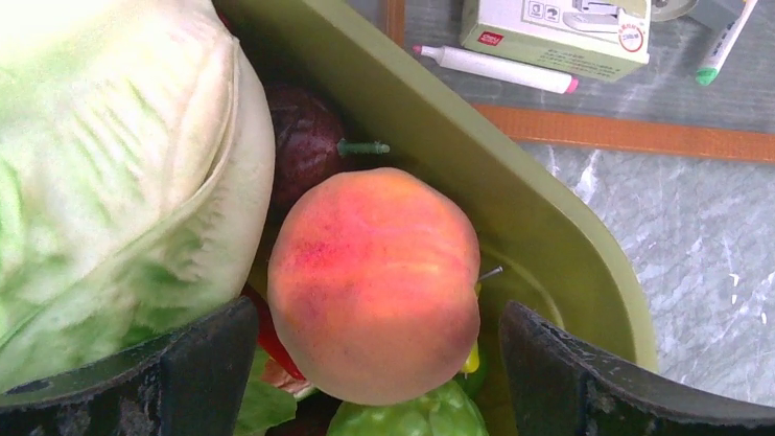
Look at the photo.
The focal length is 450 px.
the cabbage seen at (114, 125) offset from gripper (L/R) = 6 cm to the left.
